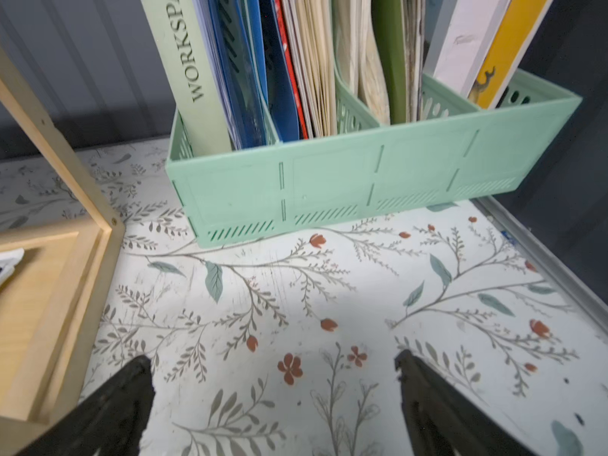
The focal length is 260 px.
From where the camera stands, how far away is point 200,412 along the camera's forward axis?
0.161 meters

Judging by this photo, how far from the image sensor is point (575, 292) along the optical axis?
230 millimetres

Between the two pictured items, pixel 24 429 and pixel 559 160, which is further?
pixel 559 160

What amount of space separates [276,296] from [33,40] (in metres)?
0.440

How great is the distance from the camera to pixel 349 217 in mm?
270

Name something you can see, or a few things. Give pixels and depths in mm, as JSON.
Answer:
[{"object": "mint-green file organizer", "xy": [360, 186], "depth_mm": 242}]

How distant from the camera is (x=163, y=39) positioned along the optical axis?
7.46 inches

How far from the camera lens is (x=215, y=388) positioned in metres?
0.170

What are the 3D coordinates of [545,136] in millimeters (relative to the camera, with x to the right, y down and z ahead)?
(213, -76, 249)

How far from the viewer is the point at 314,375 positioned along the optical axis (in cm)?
17.9

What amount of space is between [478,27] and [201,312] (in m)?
0.338

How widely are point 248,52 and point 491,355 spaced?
0.284 metres

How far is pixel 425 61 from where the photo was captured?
0.277 meters

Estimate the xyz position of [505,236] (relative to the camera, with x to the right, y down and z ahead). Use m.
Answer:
(0.190, 0.007, 0.265)

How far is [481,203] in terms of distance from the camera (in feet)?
0.980

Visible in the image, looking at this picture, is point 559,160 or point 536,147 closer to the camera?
point 536,147

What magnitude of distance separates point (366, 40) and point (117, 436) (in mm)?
283

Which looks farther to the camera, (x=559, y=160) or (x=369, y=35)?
(x=559, y=160)
